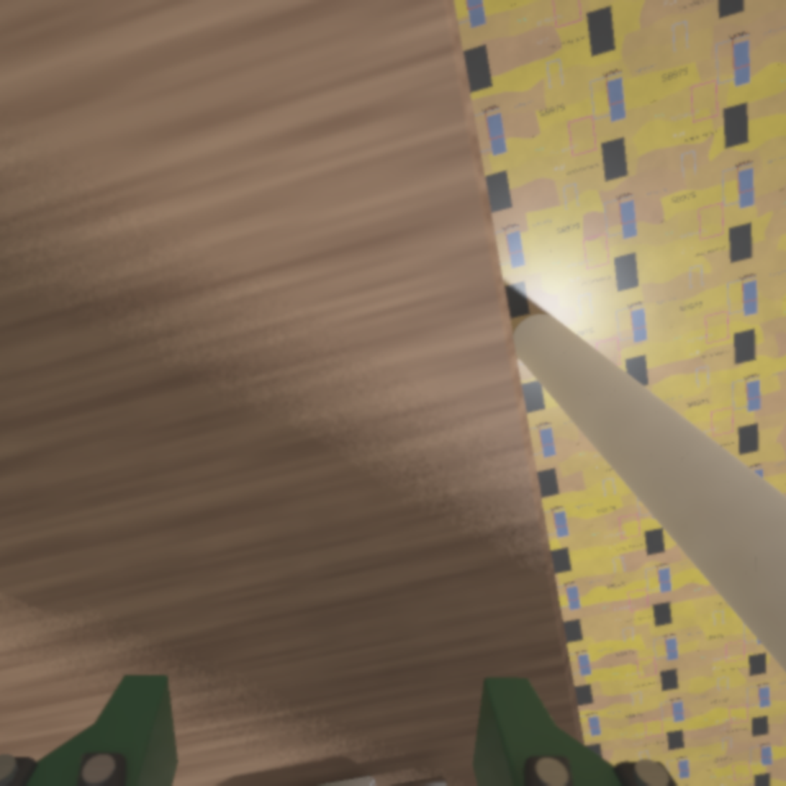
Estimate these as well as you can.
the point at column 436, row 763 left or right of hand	Right.
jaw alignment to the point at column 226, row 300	Left by 0.7 inches, up by 3.0 inches.
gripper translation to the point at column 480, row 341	Right by 1.1 inches, up by 2.7 inches, forward by 0.9 inches.
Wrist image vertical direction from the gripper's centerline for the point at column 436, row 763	Down.
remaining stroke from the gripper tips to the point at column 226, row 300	1.0 inches.
